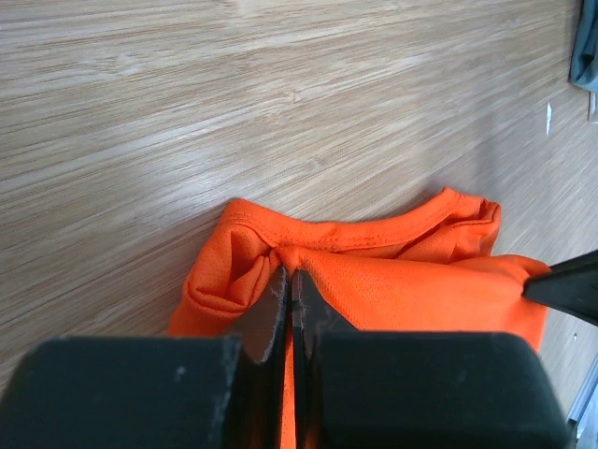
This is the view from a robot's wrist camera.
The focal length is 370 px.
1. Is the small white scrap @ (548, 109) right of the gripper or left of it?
Right, no doubt.
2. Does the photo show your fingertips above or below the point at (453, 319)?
In the photo, the fingertips are above the point at (453, 319).
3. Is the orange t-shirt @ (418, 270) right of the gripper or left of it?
Right, no doubt.
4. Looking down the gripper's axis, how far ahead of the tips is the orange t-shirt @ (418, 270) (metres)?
Still 0.013 metres.
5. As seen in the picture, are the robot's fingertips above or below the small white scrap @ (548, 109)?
In the picture, the robot's fingertips are below the small white scrap @ (548, 109).
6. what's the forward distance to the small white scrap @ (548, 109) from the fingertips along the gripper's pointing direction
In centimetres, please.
I'd say 20.2 centimetres.
